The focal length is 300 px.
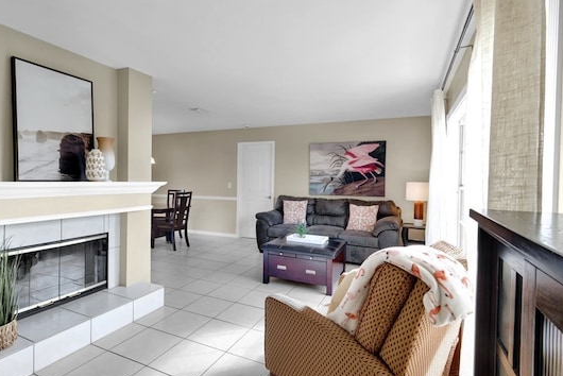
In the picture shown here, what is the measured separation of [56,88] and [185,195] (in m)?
2.95

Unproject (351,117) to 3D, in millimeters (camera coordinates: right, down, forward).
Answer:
(1150, -1195, 5161)

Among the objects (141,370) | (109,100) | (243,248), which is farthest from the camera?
(243,248)

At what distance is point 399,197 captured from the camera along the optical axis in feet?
17.2

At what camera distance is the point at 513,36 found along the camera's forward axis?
1.05 metres

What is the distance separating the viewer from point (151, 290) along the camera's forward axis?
109 inches

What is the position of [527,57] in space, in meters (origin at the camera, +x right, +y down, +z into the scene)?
(0.78, -0.42, 1.02)

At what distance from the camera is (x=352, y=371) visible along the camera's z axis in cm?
122

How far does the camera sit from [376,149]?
5284mm

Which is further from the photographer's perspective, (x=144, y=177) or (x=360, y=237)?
(x=360, y=237)

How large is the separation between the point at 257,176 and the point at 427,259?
510cm

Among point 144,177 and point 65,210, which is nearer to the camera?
point 65,210

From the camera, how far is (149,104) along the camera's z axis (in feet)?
10.1

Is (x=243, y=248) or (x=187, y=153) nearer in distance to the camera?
(x=243, y=248)

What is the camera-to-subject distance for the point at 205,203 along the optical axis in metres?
6.50

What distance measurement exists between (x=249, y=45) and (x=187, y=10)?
607 millimetres

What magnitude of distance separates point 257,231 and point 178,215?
1.40m

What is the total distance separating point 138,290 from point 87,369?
2.97 feet

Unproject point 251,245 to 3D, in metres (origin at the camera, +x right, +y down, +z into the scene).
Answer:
(-0.58, 1.06, 5.49)

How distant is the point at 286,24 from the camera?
2.05 meters

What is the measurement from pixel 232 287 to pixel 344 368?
2.34 m

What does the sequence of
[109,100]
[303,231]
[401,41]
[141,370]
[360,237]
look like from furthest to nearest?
[360,237], [303,231], [109,100], [401,41], [141,370]

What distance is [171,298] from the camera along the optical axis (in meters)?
3.02
